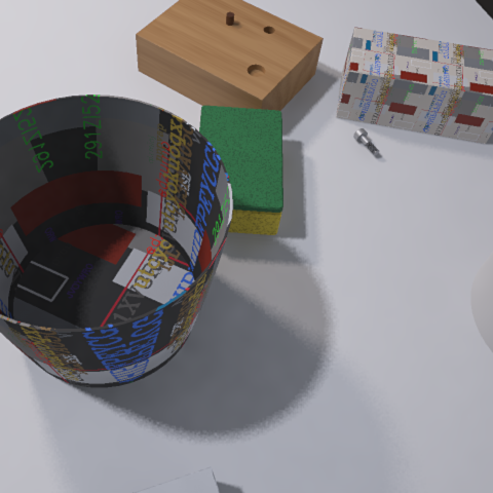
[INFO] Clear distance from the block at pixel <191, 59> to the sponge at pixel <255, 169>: 0.4 cm
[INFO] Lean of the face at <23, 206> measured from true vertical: 8 deg
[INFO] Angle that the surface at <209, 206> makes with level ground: 82 deg
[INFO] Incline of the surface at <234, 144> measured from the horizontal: 0 deg
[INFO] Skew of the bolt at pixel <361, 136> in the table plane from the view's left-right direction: 59 deg
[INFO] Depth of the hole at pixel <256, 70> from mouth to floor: 0.6 cm
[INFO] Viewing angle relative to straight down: 34 deg
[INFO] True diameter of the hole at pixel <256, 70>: 1.6 cm
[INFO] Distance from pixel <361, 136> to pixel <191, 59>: 16.1 cm
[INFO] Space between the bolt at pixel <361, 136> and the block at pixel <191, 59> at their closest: 6.9 cm
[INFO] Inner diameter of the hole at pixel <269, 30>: 1.1 cm
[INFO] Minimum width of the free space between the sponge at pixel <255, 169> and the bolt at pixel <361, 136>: 6.8 cm
